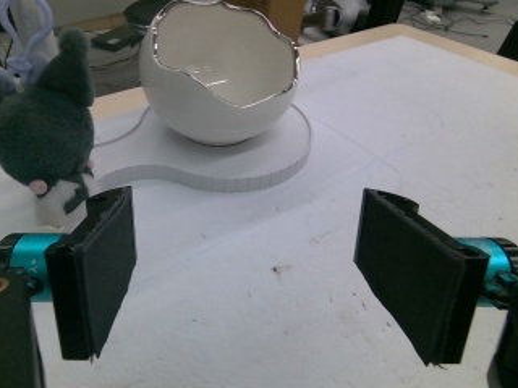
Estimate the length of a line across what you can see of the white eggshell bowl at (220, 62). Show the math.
Real span ≈ 12.4 cm
Edges: (141, 54), (293, 92)
Span in the image = sqrt((293 - 141)^2 + (92 - 54)^2) = 157 px
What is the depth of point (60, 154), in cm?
20.9
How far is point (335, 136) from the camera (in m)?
0.356
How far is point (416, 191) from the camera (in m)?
0.300
